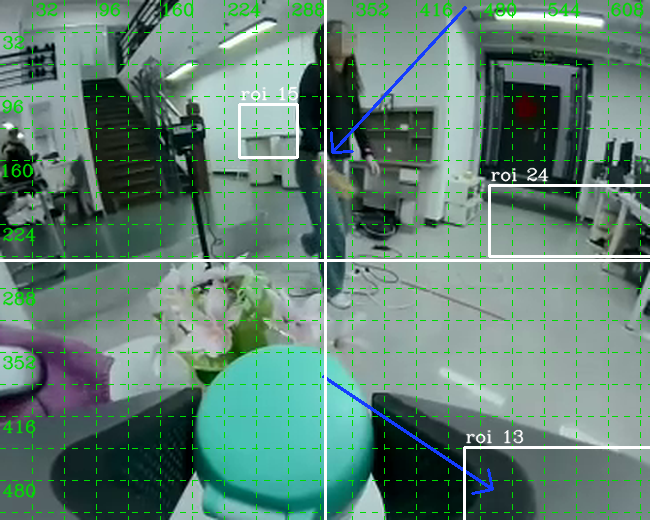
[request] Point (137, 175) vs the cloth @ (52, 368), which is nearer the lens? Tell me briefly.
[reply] For point (137, 175) versus the cloth @ (52, 368), closer to the camera is the cloth @ (52, 368).
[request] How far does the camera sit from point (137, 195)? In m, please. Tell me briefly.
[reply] From the viewpoint of this photo, point (137, 195) is 3.01m away.
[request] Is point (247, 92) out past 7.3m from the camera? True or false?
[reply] False.
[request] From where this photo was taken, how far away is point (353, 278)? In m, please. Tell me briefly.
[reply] Relative to the camera, point (353, 278) sits at a depth of 1.94m.
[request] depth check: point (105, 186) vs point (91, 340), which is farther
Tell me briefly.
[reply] Out of point (105, 186) and point (91, 340), the one further from the camera is point (105, 186).
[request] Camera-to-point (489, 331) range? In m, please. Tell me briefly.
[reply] From the lens, point (489, 331) is about 1.42m away.
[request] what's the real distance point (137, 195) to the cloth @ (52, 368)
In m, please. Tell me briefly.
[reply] The distance separating point (137, 195) and the cloth @ (52, 368) is roughly 3.86m.
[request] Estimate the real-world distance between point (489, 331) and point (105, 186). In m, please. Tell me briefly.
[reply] The vector from point (489, 331) to point (105, 186) has a length of 4.02m.
